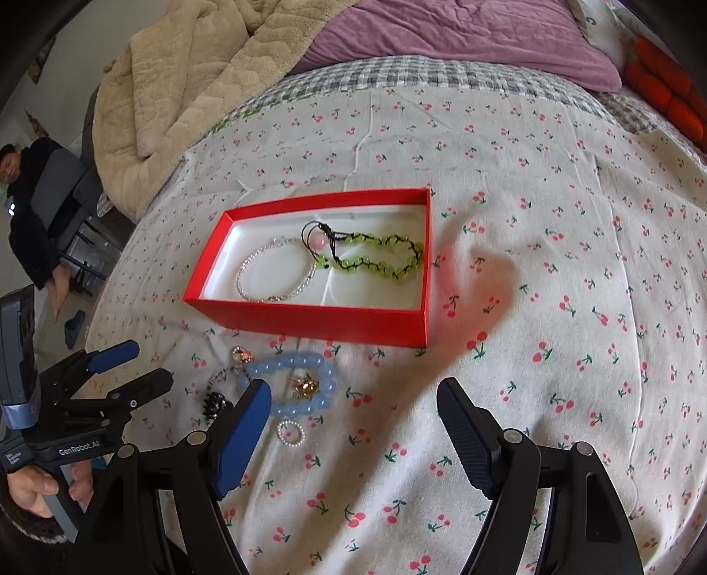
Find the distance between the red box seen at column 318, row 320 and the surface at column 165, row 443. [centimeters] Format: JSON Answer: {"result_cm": 19.6}
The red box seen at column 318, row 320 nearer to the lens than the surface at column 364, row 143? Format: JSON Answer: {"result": true}
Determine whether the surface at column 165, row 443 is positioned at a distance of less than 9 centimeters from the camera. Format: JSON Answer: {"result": false}
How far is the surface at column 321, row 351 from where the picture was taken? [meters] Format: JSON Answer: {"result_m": 0.199}
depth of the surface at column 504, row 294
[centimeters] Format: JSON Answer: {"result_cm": 16.0}
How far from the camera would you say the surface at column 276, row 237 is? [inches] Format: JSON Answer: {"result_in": 8.1}
